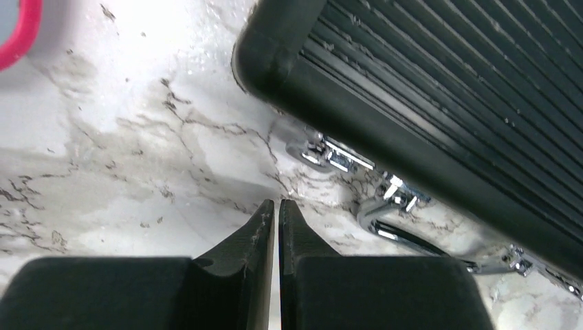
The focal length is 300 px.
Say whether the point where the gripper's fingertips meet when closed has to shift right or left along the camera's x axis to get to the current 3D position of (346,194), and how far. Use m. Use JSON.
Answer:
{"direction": "right", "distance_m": 0.037}

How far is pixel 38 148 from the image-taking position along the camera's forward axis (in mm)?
128

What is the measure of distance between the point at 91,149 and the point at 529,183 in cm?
18.5

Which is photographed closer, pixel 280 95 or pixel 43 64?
pixel 280 95

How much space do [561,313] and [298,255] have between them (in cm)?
31.1

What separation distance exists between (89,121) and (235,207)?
0.077 metres

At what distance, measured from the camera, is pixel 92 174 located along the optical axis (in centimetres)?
13.6

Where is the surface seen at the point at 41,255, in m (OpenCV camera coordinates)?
(-0.121, 0.042, 0.141)

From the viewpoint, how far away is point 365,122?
0.091 meters

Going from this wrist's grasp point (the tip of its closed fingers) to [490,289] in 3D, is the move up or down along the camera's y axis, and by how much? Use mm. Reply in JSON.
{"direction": "down", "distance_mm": 74}

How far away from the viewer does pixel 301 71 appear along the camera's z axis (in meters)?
0.081

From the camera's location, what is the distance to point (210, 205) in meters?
0.154

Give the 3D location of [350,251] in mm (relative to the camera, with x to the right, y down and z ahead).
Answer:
(35, 51, 184)

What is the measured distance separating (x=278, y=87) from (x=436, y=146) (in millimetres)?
57

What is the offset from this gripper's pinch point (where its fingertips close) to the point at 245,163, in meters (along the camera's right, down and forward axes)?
(-0.017, -0.021, 0.003)

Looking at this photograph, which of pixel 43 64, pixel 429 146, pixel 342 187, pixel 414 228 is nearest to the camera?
pixel 429 146

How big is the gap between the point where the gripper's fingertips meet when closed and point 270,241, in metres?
0.032

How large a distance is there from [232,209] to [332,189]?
0.184ft

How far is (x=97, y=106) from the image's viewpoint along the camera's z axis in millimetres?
129

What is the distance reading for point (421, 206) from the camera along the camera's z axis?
7.35 inches

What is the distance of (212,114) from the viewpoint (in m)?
0.141

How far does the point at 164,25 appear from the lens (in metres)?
0.126

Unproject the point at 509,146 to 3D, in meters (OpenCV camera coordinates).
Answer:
(0.078, -0.008, 0.107)

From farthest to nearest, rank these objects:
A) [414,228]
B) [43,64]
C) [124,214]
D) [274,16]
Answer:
[414,228] > [124,214] > [43,64] > [274,16]

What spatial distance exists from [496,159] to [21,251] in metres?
0.209

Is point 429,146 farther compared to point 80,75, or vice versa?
point 80,75

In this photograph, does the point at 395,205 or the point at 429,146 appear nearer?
the point at 429,146
